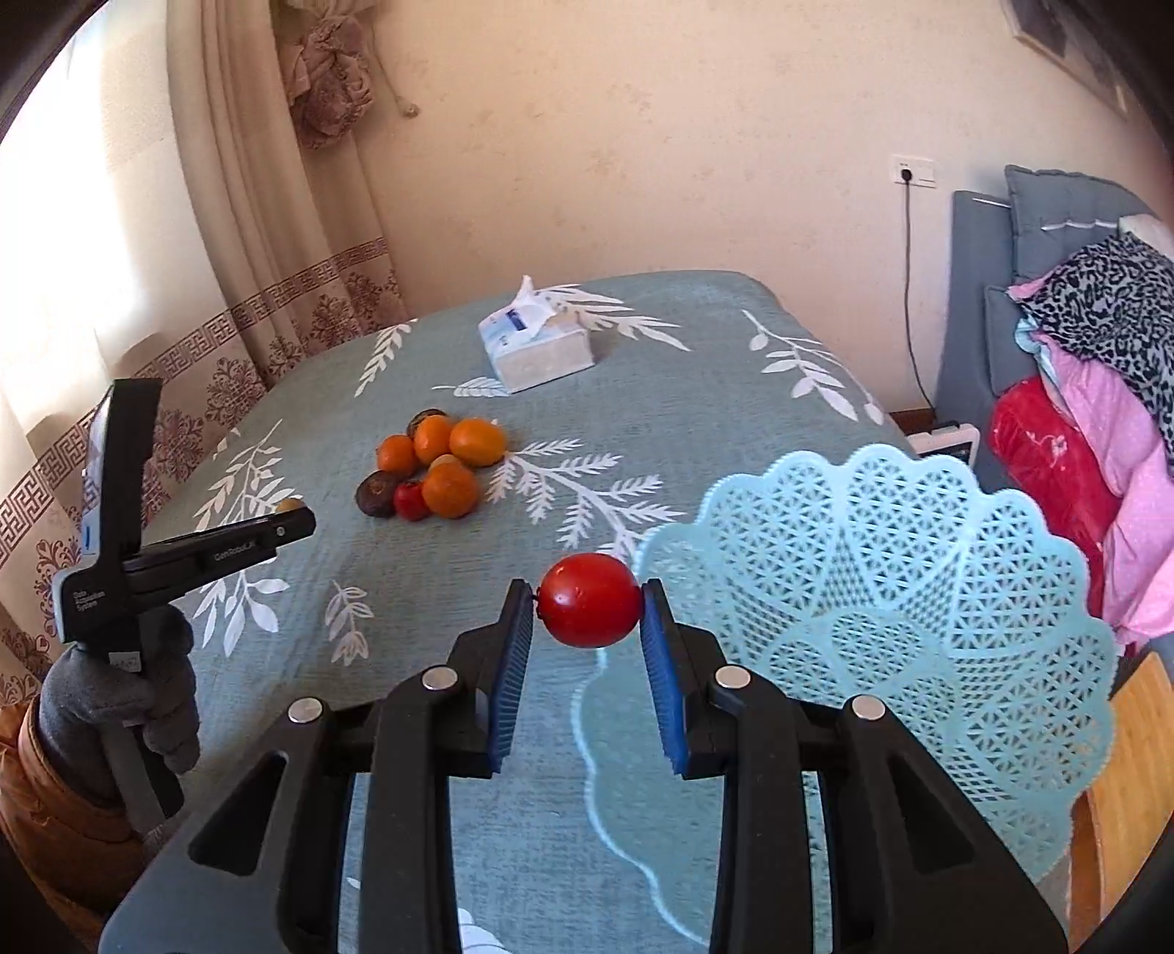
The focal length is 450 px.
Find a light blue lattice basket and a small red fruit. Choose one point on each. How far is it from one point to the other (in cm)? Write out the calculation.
Light blue lattice basket: pixel (878, 574), depth ≈ 18.6 cm
Small red fruit: pixel (588, 597), depth ≈ 11.2 cm
Difference across the image ≈ 14.6 cm
Depth difference = 18.6 − 11.2 = 7.4 cm
Total distance = √(difference across the image² + depth difference²) = √(14.6² + 7.4²) = 16.4 cm
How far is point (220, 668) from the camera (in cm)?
22.8
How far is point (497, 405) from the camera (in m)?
0.414
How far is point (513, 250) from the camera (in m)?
1.096
